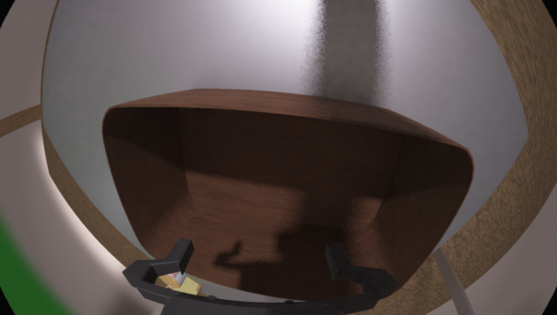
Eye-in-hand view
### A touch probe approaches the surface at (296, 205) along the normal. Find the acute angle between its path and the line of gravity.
0°

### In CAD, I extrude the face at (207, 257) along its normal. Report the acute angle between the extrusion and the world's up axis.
90°

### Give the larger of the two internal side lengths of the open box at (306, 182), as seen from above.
373 mm

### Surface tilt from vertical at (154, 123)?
0°

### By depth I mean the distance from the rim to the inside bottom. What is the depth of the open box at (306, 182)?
158 mm

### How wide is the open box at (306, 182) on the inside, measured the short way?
227 mm

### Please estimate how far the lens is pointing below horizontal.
66°

